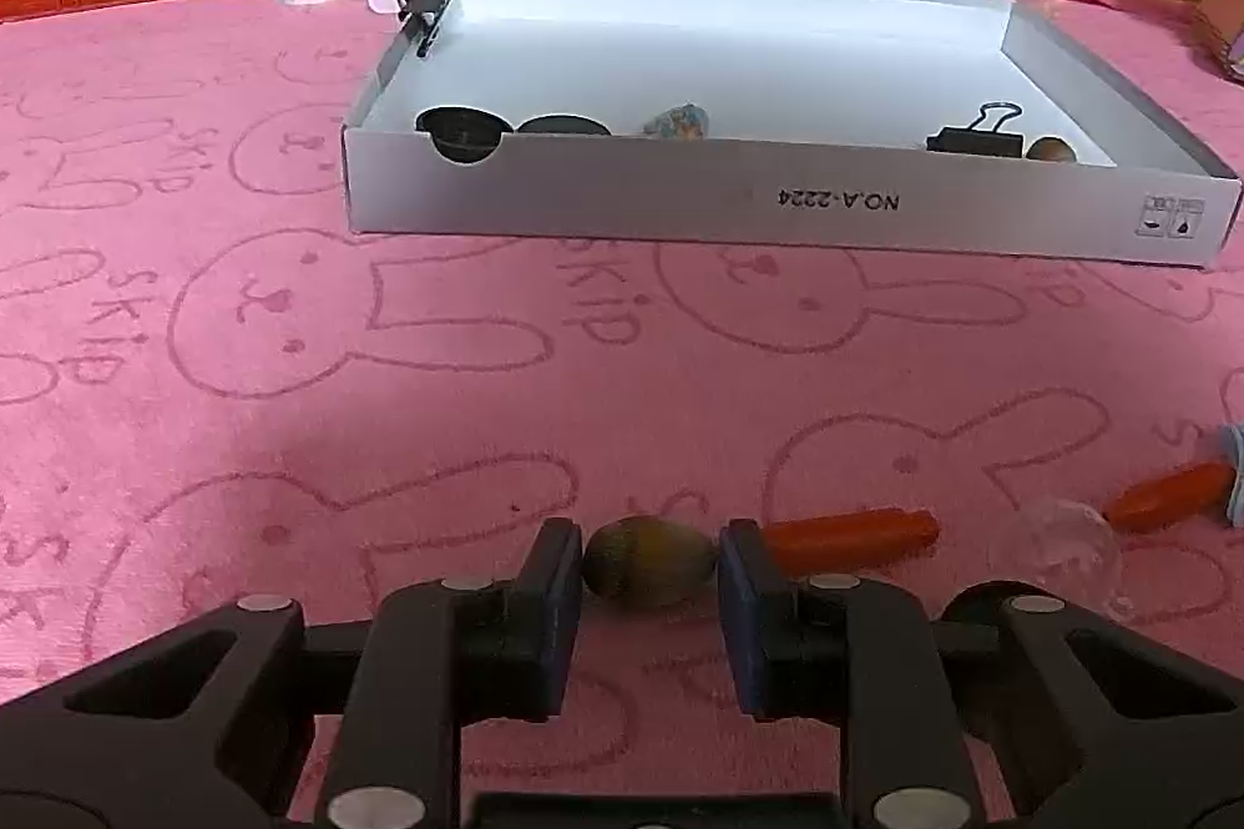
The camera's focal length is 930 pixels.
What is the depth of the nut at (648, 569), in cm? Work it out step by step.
Real size: about 1.9 cm
Edges: (646, 612), (652, 515)
Size in the image = sqrt((652 - 646)^2 + (612 - 515)^2) = 97 px
Depth = focal length * real size / size in the image = 930 * 1.9 / 97 = 18.2 cm
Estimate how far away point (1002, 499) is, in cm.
20.0
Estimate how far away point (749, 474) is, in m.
0.204
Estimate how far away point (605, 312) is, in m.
0.250
